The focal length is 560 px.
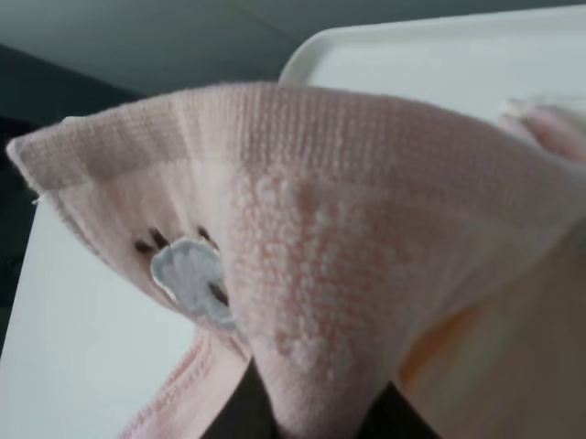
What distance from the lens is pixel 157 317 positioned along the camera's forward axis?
383 mm

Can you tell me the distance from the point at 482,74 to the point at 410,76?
39 millimetres

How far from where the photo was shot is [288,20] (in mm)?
513

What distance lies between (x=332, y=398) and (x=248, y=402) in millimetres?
14

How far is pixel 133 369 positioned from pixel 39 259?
0.695 feet

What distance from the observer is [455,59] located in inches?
9.96

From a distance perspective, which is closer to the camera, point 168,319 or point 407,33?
point 407,33

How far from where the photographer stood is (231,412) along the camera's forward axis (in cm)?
8.9

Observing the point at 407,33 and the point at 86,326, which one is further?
the point at 86,326

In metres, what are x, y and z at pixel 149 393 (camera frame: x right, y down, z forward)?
(-0.097, 0.116, 0.376)

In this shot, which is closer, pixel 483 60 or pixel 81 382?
pixel 483 60

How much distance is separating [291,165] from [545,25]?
0.567ft

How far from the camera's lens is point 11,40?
0.756 m

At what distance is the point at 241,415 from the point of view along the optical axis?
8.8 centimetres

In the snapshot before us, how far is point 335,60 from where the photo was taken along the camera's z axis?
0.306 metres

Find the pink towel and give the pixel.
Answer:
(320, 247)

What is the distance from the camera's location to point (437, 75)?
261 millimetres

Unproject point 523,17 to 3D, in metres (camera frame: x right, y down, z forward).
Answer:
(0.091, -0.081, 0.224)
